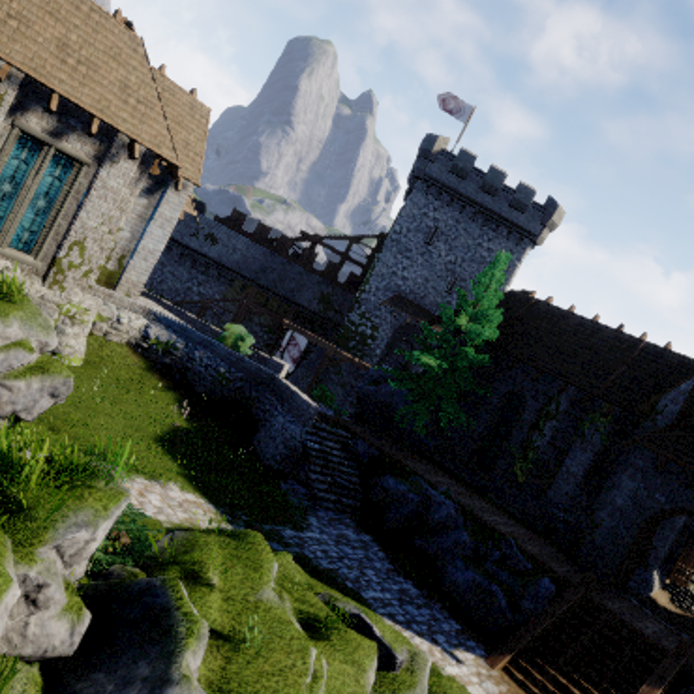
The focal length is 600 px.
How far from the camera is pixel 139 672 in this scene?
7884 millimetres

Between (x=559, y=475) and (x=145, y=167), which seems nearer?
(x=145, y=167)

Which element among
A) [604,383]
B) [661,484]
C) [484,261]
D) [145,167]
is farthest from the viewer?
[484,261]

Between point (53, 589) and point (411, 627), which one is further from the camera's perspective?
point (411, 627)

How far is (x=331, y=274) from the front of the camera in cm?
4804

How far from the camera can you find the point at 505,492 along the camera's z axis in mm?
25184

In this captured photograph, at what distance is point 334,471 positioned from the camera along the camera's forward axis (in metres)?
21.4

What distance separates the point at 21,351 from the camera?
14.4 metres

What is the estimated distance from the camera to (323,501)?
20.1 m

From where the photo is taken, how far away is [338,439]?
2263 cm

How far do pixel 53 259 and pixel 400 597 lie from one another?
50.4ft

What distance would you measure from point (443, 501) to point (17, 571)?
45.9ft

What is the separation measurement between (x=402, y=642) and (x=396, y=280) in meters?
34.4

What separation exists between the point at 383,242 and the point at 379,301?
18.0 ft

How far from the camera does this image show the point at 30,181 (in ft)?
64.9

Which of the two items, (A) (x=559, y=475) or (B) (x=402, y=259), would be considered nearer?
(A) (x=559, y=475)

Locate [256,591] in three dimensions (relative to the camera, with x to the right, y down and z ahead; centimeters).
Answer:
(-160, 449, 1104)

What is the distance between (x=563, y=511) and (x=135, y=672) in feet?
64.1

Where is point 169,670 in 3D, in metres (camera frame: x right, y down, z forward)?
(-2.23, 4.16, 7.83)

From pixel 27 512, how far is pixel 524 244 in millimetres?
41602

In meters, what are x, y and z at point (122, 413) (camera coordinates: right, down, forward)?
(-6.96, 2.15, 19.81)

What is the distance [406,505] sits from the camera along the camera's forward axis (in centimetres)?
2032

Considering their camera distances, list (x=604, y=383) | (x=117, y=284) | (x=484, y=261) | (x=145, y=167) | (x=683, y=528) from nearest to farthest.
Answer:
1. (x=145, y=167)
2. (x=604, y=383)
3. (x=117, y=284)
4. (x=683, y=528)
5. (x=484, y=261)
